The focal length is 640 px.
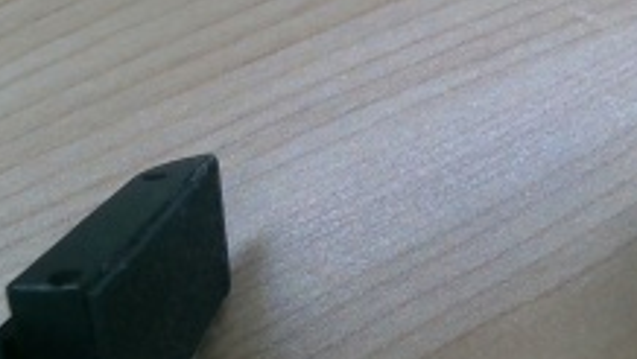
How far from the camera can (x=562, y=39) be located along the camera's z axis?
124mm

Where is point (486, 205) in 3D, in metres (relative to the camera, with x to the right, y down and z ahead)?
(0.030, 0.005, 0.111)

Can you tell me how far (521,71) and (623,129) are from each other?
0.075ft

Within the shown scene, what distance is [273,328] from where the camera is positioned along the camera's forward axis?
109mm

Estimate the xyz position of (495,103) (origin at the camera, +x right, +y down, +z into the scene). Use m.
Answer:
(0.035, -0.015, 0.120)

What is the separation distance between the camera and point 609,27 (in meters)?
0.124

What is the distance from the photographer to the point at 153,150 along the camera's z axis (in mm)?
126

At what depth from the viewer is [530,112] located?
0.118m

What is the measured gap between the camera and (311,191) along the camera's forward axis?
119mm

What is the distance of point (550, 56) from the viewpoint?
0.402 ft

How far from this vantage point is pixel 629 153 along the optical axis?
11.3 centimetres

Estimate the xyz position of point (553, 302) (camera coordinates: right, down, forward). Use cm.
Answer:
(4.0, 2.1, 10.3)

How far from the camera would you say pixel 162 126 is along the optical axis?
0.427 ft
